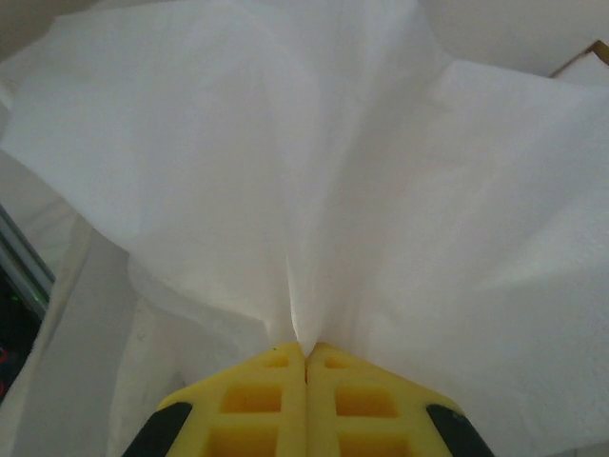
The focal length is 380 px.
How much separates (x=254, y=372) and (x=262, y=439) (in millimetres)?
16

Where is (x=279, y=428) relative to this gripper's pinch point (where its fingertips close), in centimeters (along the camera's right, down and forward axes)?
(-0.5, -0.2, -3.6)

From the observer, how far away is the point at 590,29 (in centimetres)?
45.4

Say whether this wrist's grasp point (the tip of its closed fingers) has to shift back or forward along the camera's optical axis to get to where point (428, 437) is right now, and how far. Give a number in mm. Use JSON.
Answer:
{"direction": "back", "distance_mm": 39}

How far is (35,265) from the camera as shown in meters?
0.369

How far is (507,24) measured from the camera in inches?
18.00

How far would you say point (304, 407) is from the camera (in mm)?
63

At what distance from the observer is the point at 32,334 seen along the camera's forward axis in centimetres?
34.1

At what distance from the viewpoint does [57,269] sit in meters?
0.365

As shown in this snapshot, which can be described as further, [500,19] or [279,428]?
[500,19]

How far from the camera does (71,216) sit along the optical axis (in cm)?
37.9

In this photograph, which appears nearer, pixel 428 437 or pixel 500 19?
pixel 428 437

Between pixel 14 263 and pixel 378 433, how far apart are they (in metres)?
0.431

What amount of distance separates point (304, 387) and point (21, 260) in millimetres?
412

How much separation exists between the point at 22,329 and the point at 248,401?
366 millimetres

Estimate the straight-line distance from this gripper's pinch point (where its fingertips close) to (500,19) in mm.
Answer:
528

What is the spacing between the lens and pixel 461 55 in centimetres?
44.2

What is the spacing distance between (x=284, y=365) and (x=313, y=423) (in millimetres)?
21

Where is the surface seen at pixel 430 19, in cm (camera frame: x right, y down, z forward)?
(15.9, -25.9, 46.0)

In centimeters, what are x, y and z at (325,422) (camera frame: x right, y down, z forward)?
(0.4, 3.1, 6.1)

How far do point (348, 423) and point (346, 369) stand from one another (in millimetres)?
16

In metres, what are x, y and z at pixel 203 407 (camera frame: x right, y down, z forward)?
(-0.017, 0.030, 0.063)

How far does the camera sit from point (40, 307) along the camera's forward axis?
1.167 ft
